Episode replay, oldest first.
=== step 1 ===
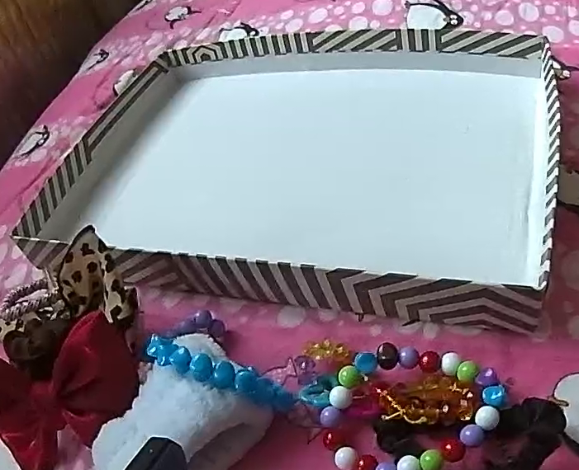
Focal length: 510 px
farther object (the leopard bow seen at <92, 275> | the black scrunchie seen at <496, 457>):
leopard bow
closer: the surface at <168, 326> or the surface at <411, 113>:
surface at <168, 326>
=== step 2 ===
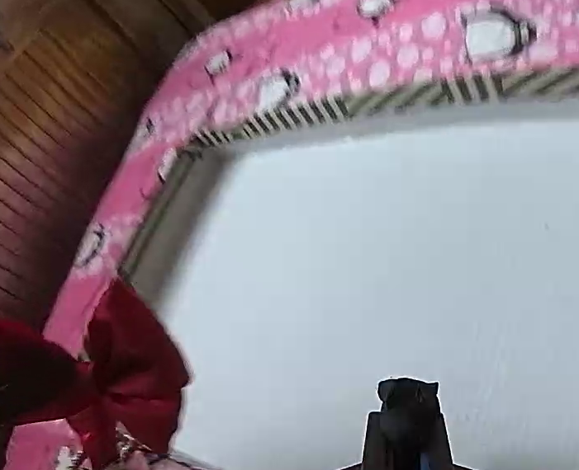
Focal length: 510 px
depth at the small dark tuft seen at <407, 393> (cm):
11
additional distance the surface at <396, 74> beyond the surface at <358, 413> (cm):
13
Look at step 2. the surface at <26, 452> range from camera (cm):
39
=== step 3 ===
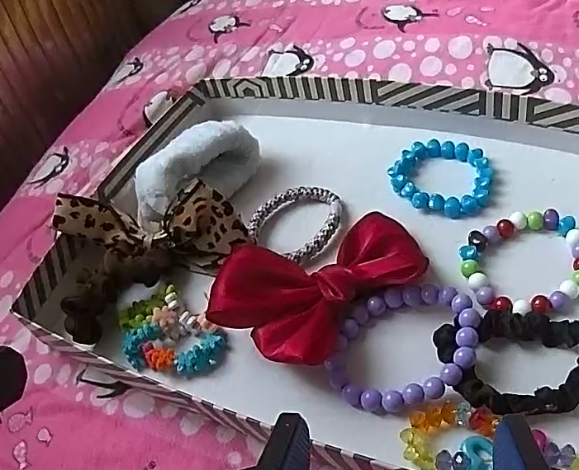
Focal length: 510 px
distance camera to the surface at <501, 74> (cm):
35
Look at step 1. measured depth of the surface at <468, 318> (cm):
22
